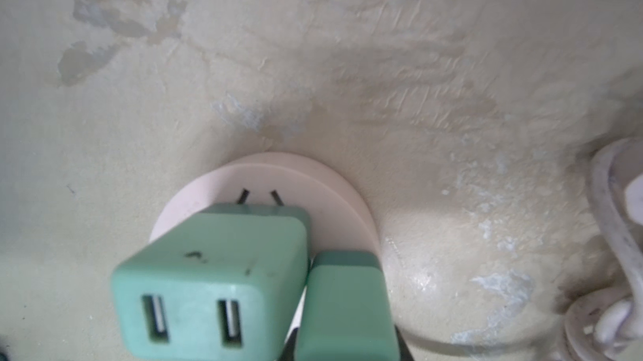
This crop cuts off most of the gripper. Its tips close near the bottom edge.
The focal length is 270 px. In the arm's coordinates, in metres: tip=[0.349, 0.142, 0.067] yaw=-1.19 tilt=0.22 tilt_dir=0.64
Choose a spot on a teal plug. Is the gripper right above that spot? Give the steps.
Teal plug: at (209, 290)
Going straight down, the gripper lands at: (350, 270)
Error right in the image ~ -0.039 m
Error up in the image ~ 0.030 m (measured in the arm's xy plane; from this camera angle, the point appears below the landing spot)
Image right, in the arm's axes = (cos(yaw), sin(yaw)) = (cos(-1.19), sin(-1.19)) = (0.372, -0.928)
Image up, in the arm's axes = (-sin(yaw), cos(yaw)) = (0.928, 0.372)
Move = error right * image right + error up * image up = -0.039 * (0.372, -0.928) + 0.030 * (0.928, 0.372) = (0.013, 0.047) m
New position = tip + move = (0.349, 0.142) + (0.013, 0.047) = (0.362, 0.189) m
Length of the move = sqrt(0.013**2 + 0.047**2) = 0.049 m
Lined up (within 0.02 m)? 0.049 >= 0.02, so no
